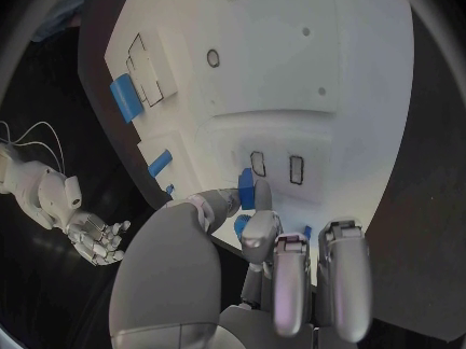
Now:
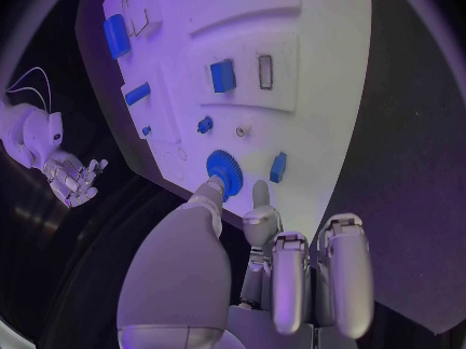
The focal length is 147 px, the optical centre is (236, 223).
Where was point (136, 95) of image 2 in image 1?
[159, 165]
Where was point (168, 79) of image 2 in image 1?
[190, 148]
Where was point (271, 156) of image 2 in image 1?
[297, 228]
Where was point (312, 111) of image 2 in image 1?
[337, 202]
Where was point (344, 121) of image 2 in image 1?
[366, 211]
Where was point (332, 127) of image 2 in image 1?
[355, 215]
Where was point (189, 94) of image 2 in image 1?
[214, 166]
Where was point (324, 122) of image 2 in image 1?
[347, 210]
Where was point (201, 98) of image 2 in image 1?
[228, 176]
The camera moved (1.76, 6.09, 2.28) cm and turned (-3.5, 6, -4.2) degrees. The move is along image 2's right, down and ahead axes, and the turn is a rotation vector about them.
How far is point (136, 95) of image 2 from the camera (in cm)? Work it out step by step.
Same point in image 1: (159, 165)
Lens distortion: too large to triangulate
Estimated depth: about 15.0 cm
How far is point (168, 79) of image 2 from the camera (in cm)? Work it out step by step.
Same point in image 1: (190, 148)
Lens distortion: too large to triangulate
Estimated depth: about 15.4 cm
